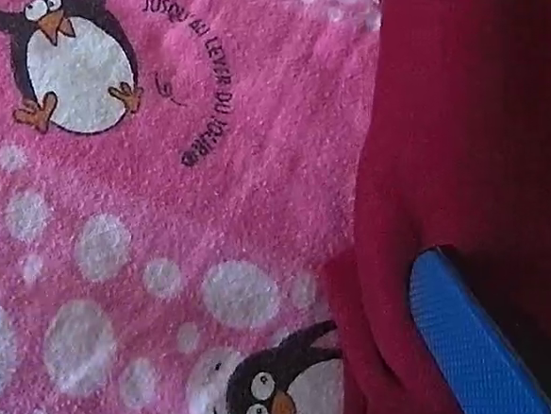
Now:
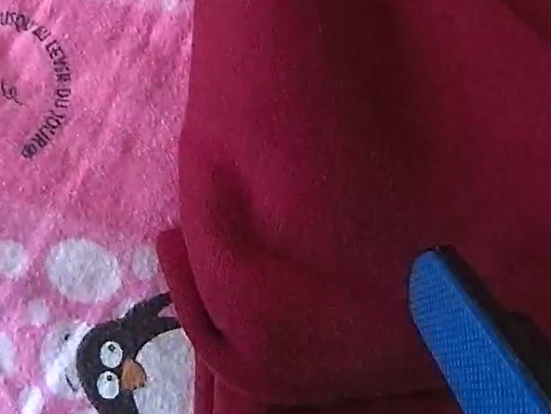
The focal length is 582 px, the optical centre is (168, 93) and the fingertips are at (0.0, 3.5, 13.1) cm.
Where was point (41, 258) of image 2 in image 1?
[198, 279]
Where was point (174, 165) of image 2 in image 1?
[340, 189]
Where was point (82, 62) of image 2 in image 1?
[244, 66]
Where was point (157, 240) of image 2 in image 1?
[321, 267]
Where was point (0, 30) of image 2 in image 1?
[151, 17]
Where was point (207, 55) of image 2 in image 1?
[397, 77]
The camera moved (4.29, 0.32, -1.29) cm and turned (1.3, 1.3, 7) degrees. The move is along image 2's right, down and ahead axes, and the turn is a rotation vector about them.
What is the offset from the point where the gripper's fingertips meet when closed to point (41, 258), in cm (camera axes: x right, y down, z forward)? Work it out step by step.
In image 1: (198, 279)
Lens distortion: small
With the camera's turn undone = (198, 279) rotated by (-1.3, -1.3, -7) degrees = (208, 289)
Disparity in x = 208 - 41 = 167 px
Pixels from centre = 208 - 168 = 40 px
Depth = (focal length * move right - pixels from centre * move ahead) / disparity = (582 * 4.29 - 40 * (-1.29)) / 167 = (2496.78 - (-51.6)) / 167 = 2548.38 / 167 = 15.3 cm
Right of the camera ≈ -3.5 cm
Down from the camera ≈ 4.5 cm
From the fingertips = (right, down, depth) - fingertips = (-3.5, 4.5, 15.3) - (0.0, 3.5, 13.1) = (-3.5, 1.0, 2.2) cm
If I closed now, would that point be between the fingertips? no
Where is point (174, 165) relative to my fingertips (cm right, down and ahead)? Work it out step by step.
In image 1: (340, 189)
Lens distortion: small
With the camera's turn undone = (340, 189) rotated by (-1.3, -1.3, -7) degrees = (338, 181)
Disparity in x = 338 - 174 = 164 px
Pixels from centre = 338 - 168 = 170 px
Depth = (focal length * move right - pixels from centre * move ahead) / disparity = (582 * 4.29 - 170 * (-1.29)) / 164 = (2496.78 - (-219.3)) / 164 = 2716.08 / 164 = 16.6 cm
Right of the camera = (x - centre x) * depth / focal length = (174 - 168) * 16.6 / 582 = 0.2 cm
Down from the camera = (y - centre y) * depth / focal length = (165 - 93) * 16.6 / 582 = 2.1 cm
From the fingertips = (right, down, depth) - fingertips = (0.2, 2.1, 16.6) - (0.0, 3.5, 13.1) = (0.2, -1.4, 3.5) cm
If I closed now, would that point be between the fingertips? no
